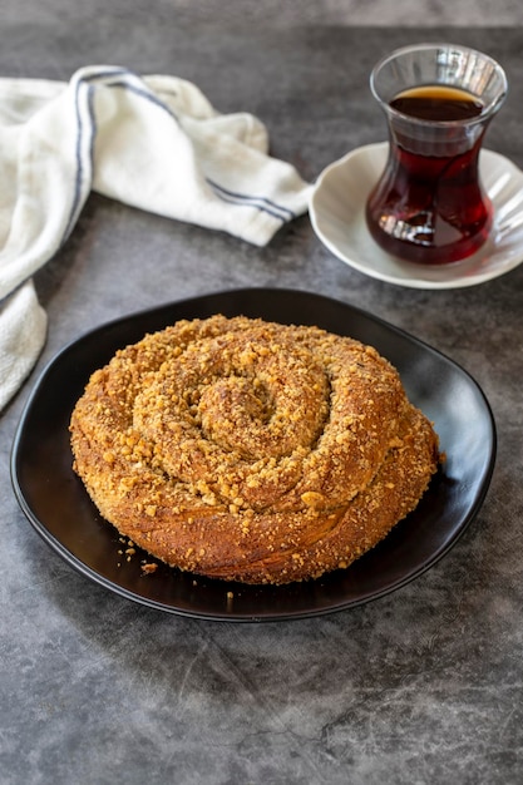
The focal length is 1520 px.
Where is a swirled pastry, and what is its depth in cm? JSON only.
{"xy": [251, 448], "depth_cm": 55.7}
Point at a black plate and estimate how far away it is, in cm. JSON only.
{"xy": [241, 601], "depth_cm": 53.9}
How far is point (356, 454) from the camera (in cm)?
55.5
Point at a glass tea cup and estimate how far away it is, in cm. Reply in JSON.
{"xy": [434, 152], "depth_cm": 64.7}
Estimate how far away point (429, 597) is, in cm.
56.4
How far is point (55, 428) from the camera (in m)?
0.607
